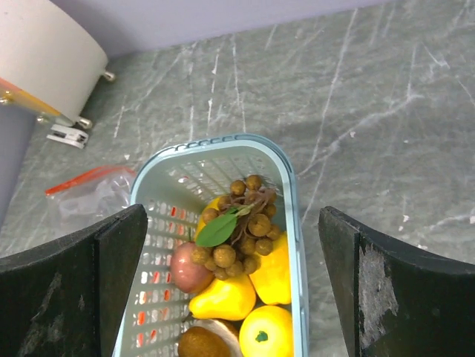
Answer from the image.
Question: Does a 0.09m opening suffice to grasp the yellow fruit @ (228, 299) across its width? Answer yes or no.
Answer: Yes.

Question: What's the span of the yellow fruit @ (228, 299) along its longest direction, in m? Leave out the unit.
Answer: 0.079

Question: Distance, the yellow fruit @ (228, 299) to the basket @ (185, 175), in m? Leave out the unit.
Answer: 0.167

